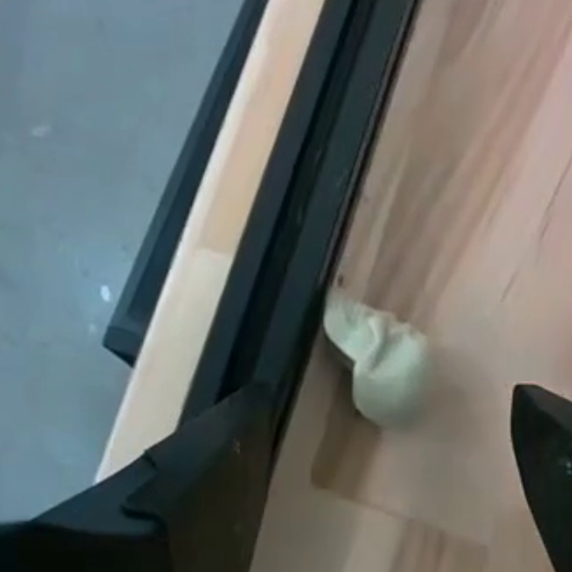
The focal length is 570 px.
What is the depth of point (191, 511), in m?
0.064
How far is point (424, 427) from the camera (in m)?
0.134
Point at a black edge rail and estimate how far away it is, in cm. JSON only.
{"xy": [329, 198], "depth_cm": 12.8}
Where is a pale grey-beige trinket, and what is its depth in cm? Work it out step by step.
Location: (378, 361)
Edges: (363, 304), (410, 421)
Apparent span = √((410 - 363)² + (421 - 304)²) = 126 px
Real span ≈ 2.9 cm
Depth = focal length × real span / apparent span = 570 × 2.9 / 126 = 13.1 cm
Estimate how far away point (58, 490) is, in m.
1.003
